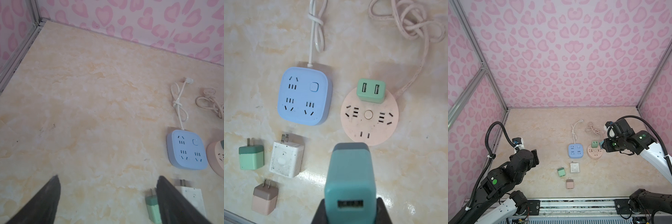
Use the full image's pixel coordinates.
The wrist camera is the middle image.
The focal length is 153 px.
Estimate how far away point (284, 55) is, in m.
0.329
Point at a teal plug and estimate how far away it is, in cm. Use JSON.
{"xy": [350, 180], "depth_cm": 7.3}
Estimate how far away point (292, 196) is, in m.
0.321
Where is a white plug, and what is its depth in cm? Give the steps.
Pixel: (286, 158)
Edge pixels: (271, 153), (302, 158)
Size in the image = √((302 - 271)² + (158 - 153)²) = 31 px
True size ≈ 5.8 cm
Depth = focal length × true size / size in the image = 153 × 5.8 / 31 = 28.6 cm
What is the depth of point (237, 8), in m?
0.354
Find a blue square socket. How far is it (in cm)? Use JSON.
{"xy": [304, 96], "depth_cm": 28.4}
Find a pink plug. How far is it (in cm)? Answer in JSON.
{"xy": [264, 200], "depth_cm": 30.3}
